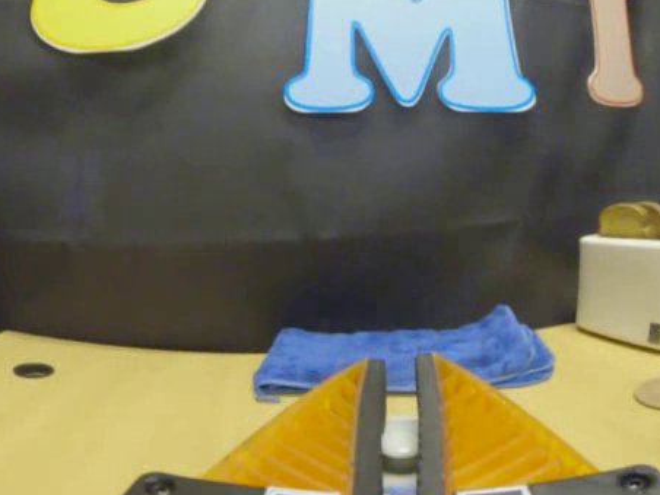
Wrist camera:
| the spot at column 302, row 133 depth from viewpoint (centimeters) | 62 |
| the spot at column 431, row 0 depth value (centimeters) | 61 |
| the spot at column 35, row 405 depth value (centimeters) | 44 |
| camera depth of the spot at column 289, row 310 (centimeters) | 67 |
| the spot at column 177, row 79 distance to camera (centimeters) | 61 |
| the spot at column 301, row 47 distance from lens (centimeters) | 61 |
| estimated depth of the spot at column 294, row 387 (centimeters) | 54 |
